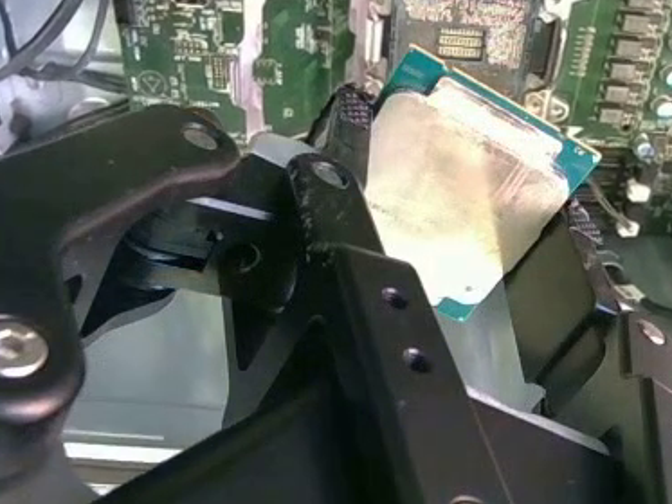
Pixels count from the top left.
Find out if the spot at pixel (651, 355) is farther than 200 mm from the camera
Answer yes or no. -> no
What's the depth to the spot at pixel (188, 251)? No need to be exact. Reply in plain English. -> From the viewpoint of this photo, the spot at pixel (188, 251) is 108 mm away.
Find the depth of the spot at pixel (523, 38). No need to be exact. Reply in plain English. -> Relative to the camera, the spot at pixel (523, 38) sits at a depth of 284 mm.
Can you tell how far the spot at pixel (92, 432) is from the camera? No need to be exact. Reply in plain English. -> From where the picture was taken, the spot at pixel (92, 432) is about 238 mm away.
